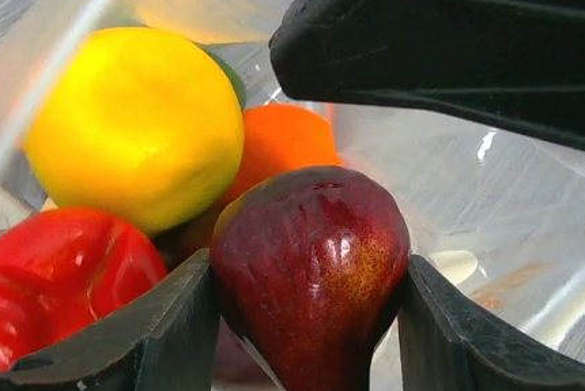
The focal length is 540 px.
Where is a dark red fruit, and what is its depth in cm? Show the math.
Position in the image: (312, 271)
Endpoints: (274, 381), (336, 166)
Apparent size = √((336 - 274)² + (381 - 166)²) = 224 px
Physical size ≈ 5.1 cm
Distance = focal length · physical size / apparent size = 540 · 5.1 / 224 = 12.3 cm
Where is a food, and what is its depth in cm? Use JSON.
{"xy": [135, 128], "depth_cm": 17.2}
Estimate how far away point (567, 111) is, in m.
0.08
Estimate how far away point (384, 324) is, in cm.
10.4
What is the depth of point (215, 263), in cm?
12.8
